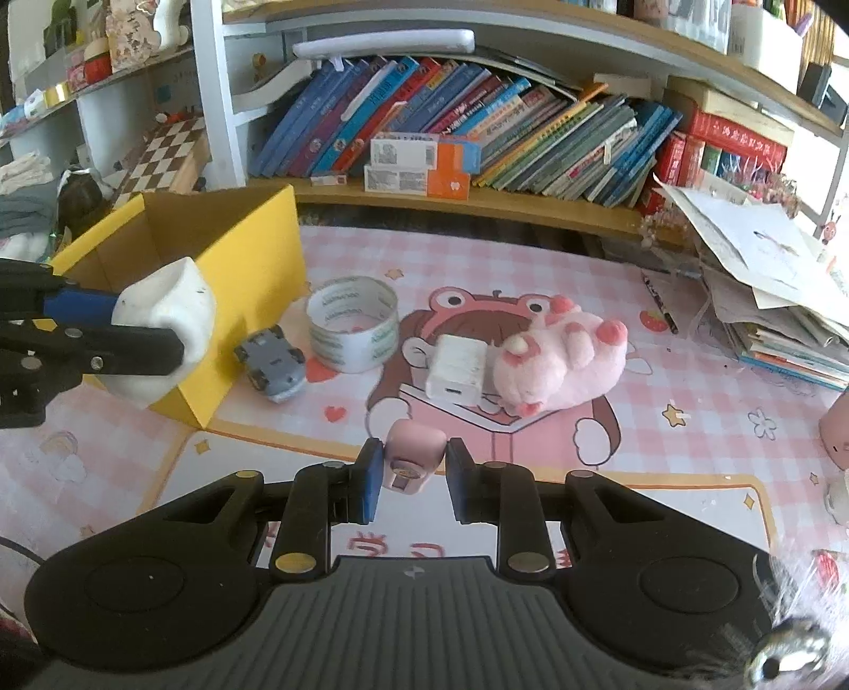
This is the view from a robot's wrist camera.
(1) What does the white charger block at x=458, y=367 measure across in centimetres?
Solution: About 4.2 centimetres
(2) How far from the white charger block at x=458, y=367 is the pink plush toy at x=567, y=360 in centimetres?
Solution: About 8.4 centimetres
(3) How far away from the viewer does the pink plush toy at x=567, y=360 sit in centimetres?
Solution: About 26.7 centimetres
(4) From where this photo was taken, how far away is the yellow container at x=240, y=235 in centimetres?
Solution: About 29.4 centimetres
